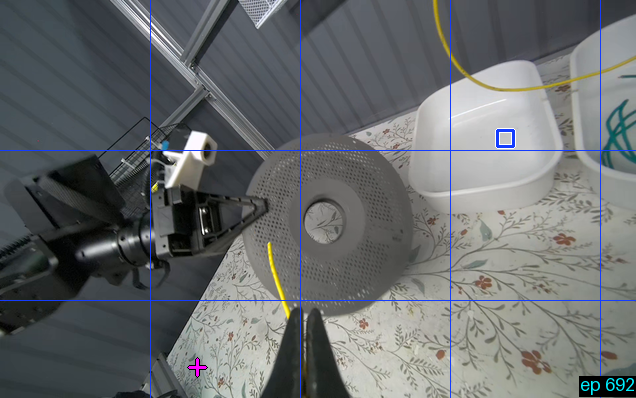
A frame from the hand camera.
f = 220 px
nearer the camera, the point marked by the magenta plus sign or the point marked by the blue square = point marked by the blue square
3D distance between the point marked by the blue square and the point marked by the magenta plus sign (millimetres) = 737
